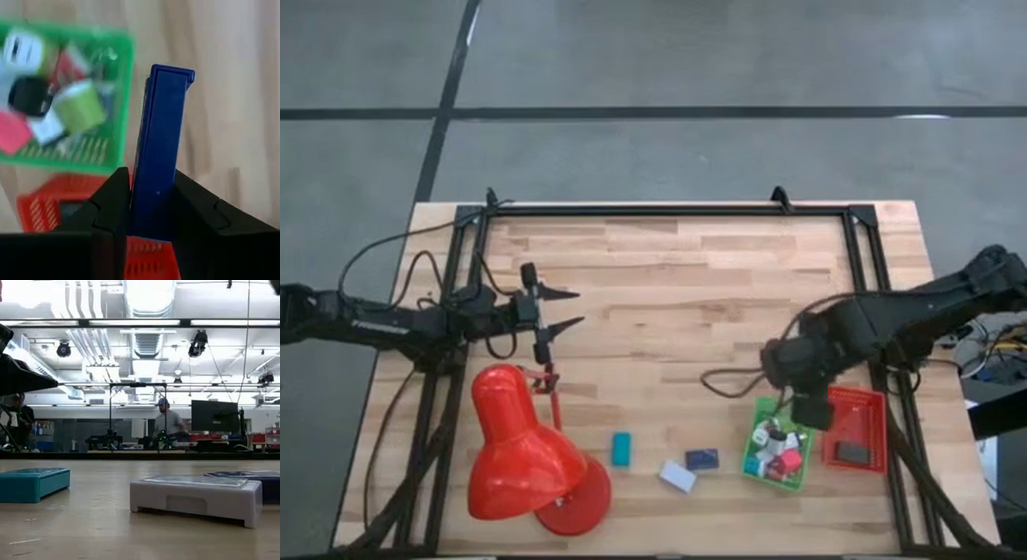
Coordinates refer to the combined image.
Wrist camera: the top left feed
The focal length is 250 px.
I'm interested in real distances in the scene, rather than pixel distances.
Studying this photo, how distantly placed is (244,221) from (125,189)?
37 mm

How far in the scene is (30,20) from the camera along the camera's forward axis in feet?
0.783

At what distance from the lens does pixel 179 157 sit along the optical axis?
294mm

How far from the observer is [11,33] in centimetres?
18.8

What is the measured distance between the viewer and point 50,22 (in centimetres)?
24.0

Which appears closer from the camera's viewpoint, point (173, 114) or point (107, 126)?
point (173, 114)

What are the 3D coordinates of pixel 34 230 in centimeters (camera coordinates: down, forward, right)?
(9.6, 26.4, -11.2)

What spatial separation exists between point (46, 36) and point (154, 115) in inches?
6.33

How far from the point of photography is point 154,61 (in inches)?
10.01

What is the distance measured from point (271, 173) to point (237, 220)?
0.886 ft

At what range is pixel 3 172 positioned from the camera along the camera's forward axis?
11.11 inches

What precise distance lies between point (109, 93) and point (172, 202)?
0.157 metres

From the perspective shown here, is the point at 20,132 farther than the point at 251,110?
No

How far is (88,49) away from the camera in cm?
22.0

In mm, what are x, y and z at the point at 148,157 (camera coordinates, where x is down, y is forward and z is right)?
(6, 85, 3)

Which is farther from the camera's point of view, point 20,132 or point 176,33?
point 176,33

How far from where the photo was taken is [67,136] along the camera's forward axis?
226 mm
